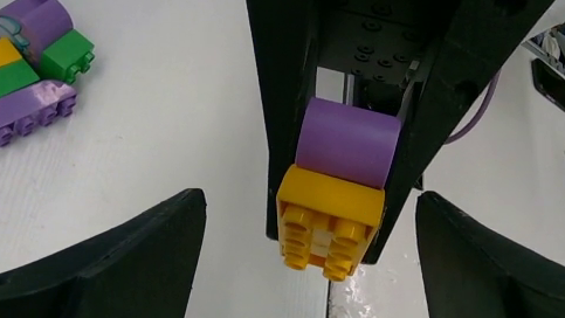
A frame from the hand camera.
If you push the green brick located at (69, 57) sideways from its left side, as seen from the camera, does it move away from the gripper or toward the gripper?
Toward the gripper
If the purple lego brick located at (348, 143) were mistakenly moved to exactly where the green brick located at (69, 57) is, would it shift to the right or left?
Left
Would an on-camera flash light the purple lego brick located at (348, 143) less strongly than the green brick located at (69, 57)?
No
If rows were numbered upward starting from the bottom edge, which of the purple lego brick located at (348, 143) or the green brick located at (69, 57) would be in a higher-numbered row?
The green brick
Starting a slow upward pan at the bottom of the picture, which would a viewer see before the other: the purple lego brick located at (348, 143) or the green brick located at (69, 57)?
The purple lego brick
